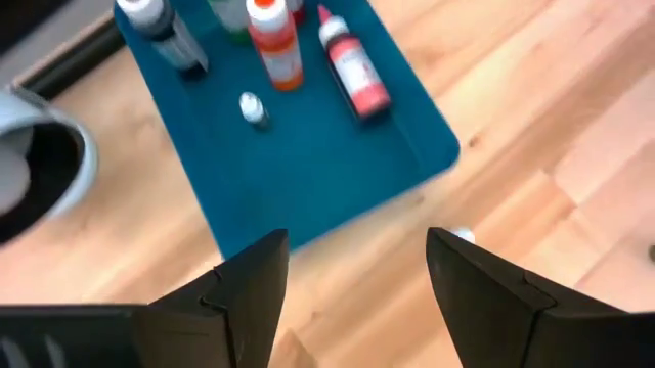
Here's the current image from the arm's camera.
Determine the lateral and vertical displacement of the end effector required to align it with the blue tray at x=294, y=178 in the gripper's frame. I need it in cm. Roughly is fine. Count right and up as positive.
[-4, -4]
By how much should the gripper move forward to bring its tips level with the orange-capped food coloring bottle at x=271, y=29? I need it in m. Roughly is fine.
0.16
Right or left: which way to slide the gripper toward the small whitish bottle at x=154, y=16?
left
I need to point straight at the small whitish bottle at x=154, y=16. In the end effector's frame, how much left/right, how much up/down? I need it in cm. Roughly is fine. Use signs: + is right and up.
[-14, 9]
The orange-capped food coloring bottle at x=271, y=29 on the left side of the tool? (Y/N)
Y
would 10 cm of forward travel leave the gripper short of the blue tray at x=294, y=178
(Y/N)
Y
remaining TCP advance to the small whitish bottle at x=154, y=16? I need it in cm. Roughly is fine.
18
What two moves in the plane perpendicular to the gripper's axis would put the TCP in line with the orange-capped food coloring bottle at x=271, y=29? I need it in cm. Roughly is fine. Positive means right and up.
[-5, 8]
